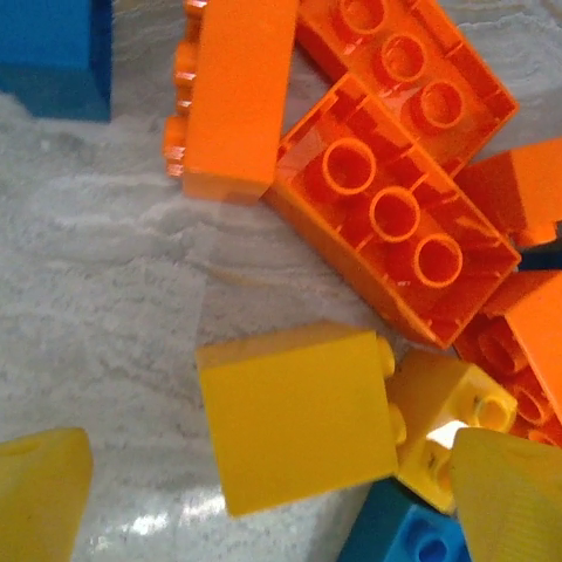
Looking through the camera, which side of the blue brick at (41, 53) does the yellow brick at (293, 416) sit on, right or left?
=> Right.
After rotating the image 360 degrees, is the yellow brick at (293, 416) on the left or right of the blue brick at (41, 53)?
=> Right.
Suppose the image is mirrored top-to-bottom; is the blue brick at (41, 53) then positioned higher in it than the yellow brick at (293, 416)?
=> No.
